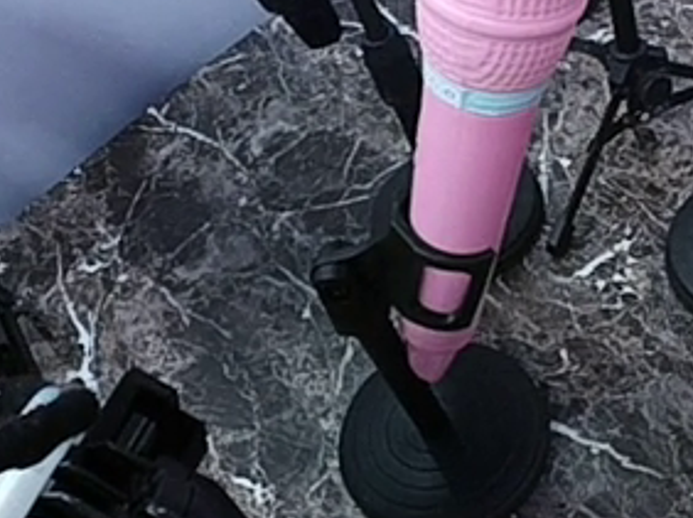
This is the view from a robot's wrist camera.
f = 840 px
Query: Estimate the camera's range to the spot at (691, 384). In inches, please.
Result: About 15.7 in from the camera.
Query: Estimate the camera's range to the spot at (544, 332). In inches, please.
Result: About 17.8 in from the camera.
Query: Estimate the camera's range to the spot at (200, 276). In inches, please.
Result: About 22.7 in from the camera.
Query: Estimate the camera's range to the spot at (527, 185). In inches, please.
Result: About 19.9 in from the camera.
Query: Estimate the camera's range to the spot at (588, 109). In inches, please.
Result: About 21.3 in from the camera.
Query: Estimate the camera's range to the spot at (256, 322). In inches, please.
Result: About 20.9 in from the camera.
